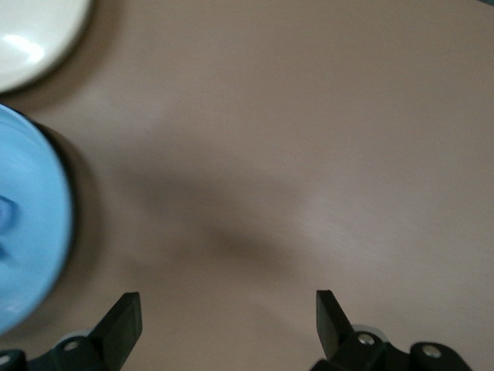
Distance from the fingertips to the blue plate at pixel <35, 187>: 20.4 centimetres.
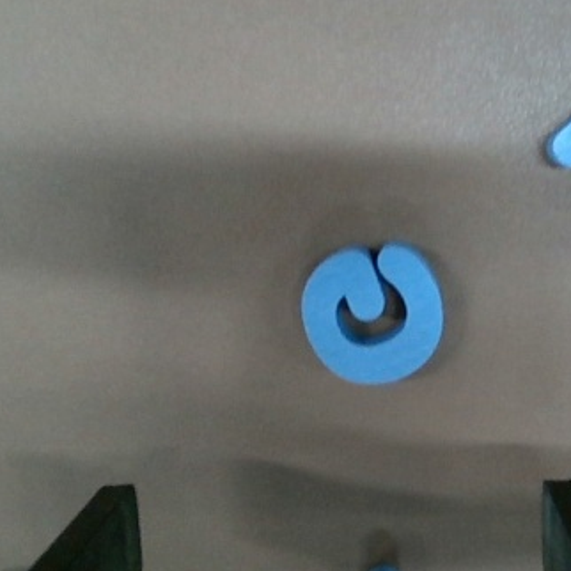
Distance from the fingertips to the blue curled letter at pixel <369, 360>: 3.5 centimetres.
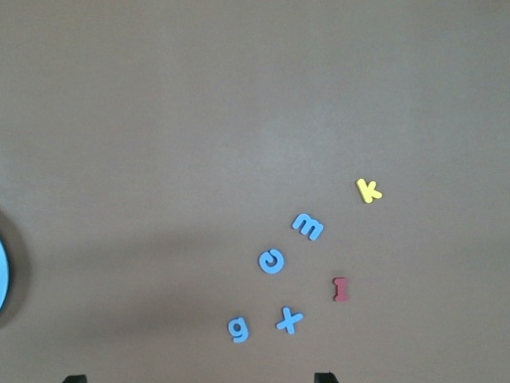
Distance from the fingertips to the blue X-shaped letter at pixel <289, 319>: 36.9 centimetres.
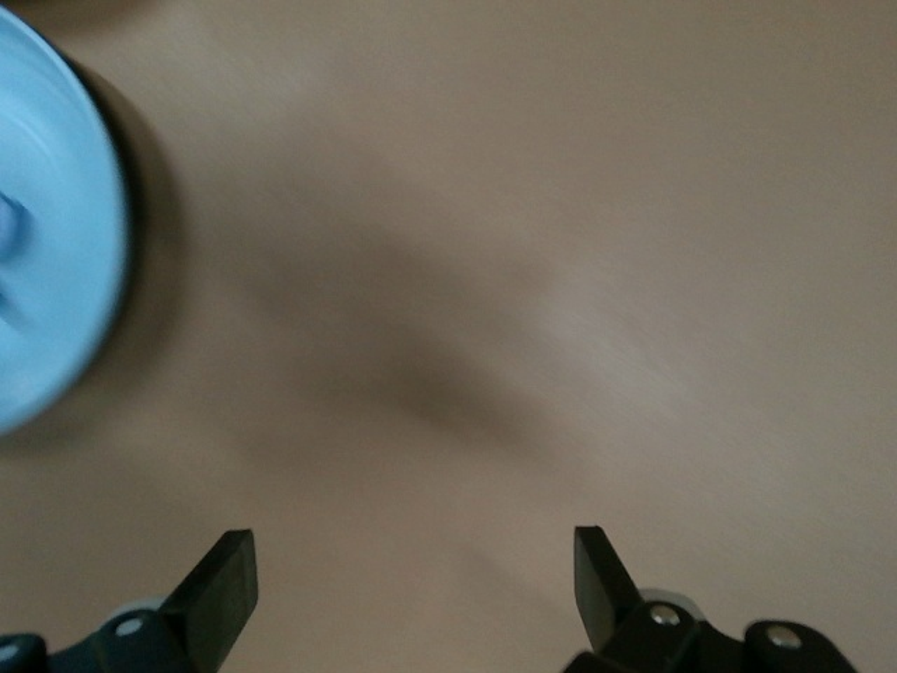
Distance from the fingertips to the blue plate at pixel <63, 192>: 22.5 centimetres.
